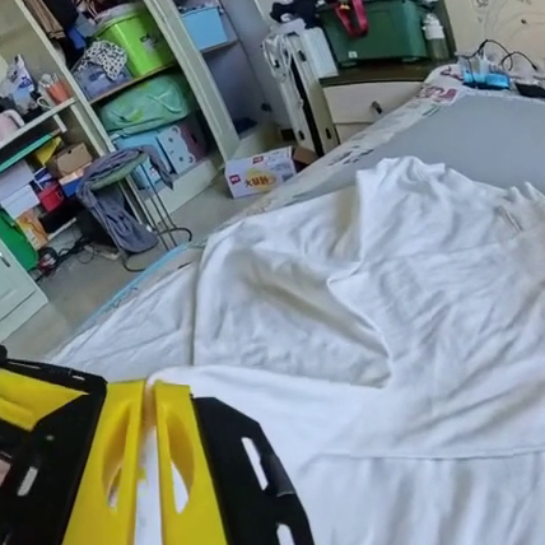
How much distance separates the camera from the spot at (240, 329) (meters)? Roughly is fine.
Depth: 0.52m.
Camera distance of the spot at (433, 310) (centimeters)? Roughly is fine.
It's 46cm away.
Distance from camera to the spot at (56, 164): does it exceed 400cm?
No
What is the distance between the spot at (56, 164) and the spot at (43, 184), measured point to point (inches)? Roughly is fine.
Best guess: 12in.
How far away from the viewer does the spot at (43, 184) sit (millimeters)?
Roughly 2501mm from the viewpoint.
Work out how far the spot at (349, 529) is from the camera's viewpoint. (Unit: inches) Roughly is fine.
It's roughly 10in from the lens.
